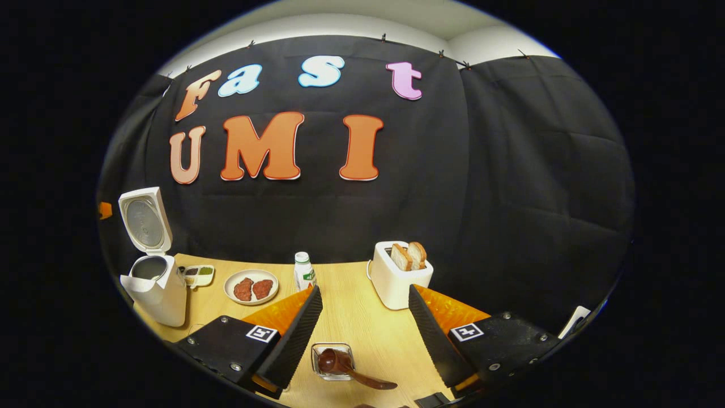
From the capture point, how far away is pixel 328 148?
0.674 meters

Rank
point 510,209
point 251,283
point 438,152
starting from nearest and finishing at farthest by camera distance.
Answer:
point 251,283 < point 510,209 < point 438,152

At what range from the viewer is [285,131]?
0.615m

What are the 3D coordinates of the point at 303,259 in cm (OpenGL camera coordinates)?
(-15.2, -14.8, -42.9)

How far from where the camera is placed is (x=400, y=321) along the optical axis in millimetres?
405

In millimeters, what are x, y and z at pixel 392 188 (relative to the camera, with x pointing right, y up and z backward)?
(123, 96, -766)

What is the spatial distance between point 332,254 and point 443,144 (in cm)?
79.0

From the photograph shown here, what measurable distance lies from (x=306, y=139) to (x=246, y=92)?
0.427 meters

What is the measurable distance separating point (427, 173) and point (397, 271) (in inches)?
21.80

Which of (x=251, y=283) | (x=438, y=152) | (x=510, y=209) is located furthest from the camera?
(x=438, y=152)

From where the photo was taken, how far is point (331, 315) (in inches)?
16.76

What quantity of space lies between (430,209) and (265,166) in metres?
0.760

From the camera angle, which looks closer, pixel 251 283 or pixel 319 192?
pixel 251 283

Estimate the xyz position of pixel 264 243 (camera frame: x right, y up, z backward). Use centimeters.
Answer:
(-43.9, -18.0, -71.3)

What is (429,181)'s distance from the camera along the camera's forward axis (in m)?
0.794

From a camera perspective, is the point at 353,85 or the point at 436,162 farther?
the point at 436,162

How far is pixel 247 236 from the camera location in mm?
691

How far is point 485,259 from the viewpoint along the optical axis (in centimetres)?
67.7

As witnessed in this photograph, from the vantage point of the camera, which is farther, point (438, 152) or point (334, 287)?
point (438, 152)

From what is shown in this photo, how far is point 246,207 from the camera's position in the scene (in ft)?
2.167

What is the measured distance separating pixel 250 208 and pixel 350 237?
0.461m

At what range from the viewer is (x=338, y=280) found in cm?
61.1

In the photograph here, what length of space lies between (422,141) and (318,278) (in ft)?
2.558
